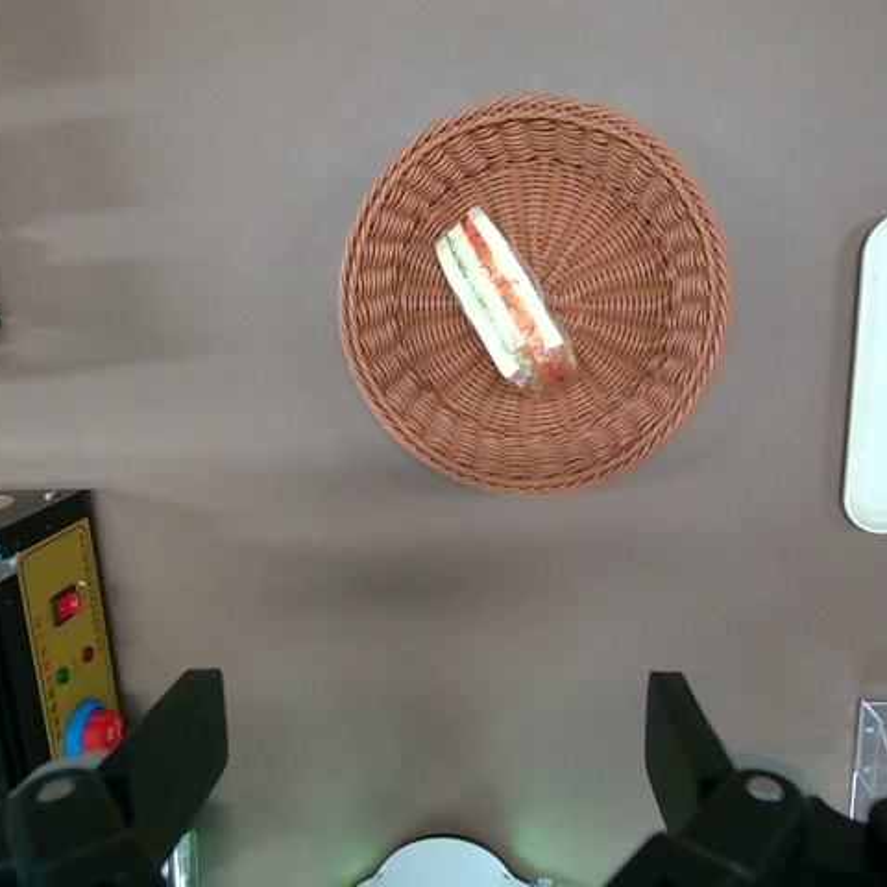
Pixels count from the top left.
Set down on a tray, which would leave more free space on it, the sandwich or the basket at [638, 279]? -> the sandwich
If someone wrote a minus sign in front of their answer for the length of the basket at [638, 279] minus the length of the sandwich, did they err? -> yes
